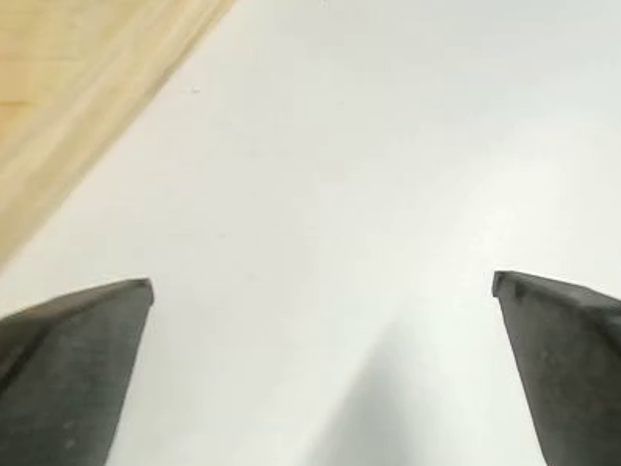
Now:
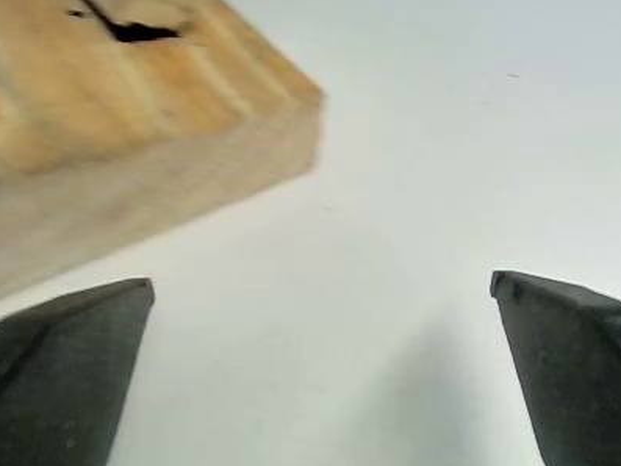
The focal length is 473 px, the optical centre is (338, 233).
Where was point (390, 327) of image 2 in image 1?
[233, 211]
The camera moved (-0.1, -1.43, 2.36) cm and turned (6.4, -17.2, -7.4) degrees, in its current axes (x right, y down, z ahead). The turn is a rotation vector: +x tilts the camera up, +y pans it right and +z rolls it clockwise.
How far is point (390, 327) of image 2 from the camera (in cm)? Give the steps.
Same point in image 1: (233, 211)
Lens distortion: small
With the camera's turn undone = (233, 211) rotated by (-6.4, 17.2, 7.4) degrees = (377, 260)
Shift in y = 260 - 327 = -67 px
Pixels from centre = 260 - 233 = 27 px
Depth = (focal length * move down - pixels from centre * move ahead) / shift = (473 * (-1.43) - 27 * 2.36) / (-67) = (-676.39 - 63.72) / (-67) = -740.11 / (-67) = 11.0 cm
